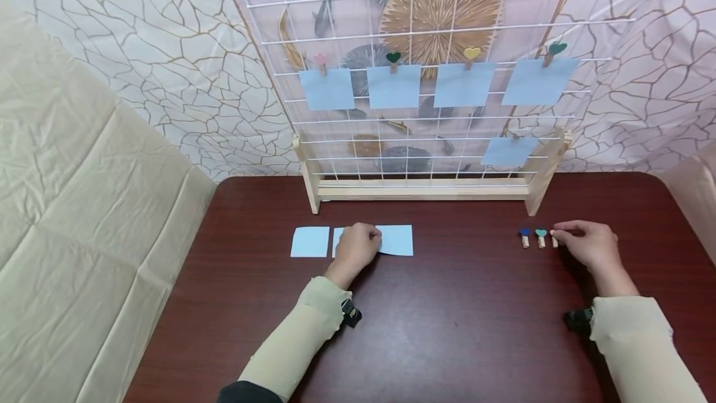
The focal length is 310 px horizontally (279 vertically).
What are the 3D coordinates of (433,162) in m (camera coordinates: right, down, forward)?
(0.168, -0.096, 0.693)

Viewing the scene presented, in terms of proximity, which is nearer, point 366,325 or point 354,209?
point 366,325

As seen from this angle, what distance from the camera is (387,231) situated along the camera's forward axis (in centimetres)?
64.4

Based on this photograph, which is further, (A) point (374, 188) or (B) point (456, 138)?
(A) point (374, 188)

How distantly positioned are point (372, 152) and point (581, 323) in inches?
18.92

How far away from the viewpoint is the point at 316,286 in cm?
49.7

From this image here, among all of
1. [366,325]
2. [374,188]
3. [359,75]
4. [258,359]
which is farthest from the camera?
[374,188]

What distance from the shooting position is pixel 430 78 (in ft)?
1.543

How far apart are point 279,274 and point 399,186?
0.324m

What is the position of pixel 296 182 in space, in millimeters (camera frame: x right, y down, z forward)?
(-151, -51, 766)

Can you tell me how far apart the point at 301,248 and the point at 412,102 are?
1.253 feet

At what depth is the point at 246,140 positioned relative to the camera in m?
0.646

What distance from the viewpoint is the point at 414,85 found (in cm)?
46.4

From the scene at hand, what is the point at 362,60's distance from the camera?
453 mm

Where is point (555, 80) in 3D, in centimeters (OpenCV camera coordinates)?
(26.9, -18.3, 43.1)

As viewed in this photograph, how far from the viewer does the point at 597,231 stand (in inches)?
20.48

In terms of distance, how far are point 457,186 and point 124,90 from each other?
0.642 meters

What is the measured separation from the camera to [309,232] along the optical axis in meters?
0.673

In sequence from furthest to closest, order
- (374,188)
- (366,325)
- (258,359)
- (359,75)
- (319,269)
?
(374,188), (319,269), (366,325), (359,75), (258,359)

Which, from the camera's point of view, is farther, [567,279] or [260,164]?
[260,164]

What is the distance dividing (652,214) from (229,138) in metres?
0.826

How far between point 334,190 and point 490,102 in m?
0.361

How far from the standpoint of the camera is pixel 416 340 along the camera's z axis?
0.521 metres
